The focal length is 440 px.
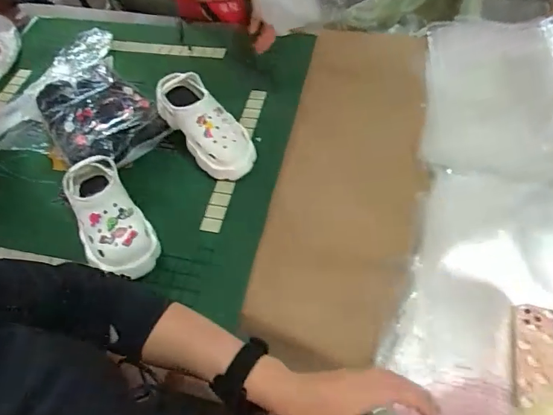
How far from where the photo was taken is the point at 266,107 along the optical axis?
98.5 cm

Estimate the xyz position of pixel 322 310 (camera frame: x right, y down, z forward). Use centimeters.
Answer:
(7.7, 17.3, 73.5)

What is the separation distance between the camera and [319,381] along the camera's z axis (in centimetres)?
42.1

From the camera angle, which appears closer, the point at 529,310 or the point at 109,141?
the point at 529,310

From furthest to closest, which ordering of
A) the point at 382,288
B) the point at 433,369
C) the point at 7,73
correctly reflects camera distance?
1. the point at 7,73
2. the point at 382,288
3. the point at 433,369

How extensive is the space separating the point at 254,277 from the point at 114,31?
0.814 m

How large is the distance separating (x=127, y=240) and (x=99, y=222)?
0.066m

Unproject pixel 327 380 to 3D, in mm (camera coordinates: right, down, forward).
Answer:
(49, 166, 420)

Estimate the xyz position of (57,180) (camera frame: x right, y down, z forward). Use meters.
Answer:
(-0.468, -0.059, 0.936)

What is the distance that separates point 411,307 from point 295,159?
1.429 ft

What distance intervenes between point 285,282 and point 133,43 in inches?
30.08

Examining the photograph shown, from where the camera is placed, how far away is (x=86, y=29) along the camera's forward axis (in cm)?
114.1

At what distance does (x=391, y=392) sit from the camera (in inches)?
15.57

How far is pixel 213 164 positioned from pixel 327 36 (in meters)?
0.537

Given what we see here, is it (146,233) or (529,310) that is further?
(146,233)

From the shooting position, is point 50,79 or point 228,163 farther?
point 50,79

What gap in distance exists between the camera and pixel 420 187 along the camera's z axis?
844mm

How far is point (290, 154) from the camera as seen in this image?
100.2cm

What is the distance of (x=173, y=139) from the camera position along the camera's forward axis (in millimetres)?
926

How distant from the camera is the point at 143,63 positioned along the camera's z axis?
114.7 centimetres

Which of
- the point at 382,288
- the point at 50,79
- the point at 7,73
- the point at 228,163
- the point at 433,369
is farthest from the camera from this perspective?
the point at 7,73

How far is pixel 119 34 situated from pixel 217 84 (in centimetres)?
29.7

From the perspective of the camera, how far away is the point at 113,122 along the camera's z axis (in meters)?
0.880
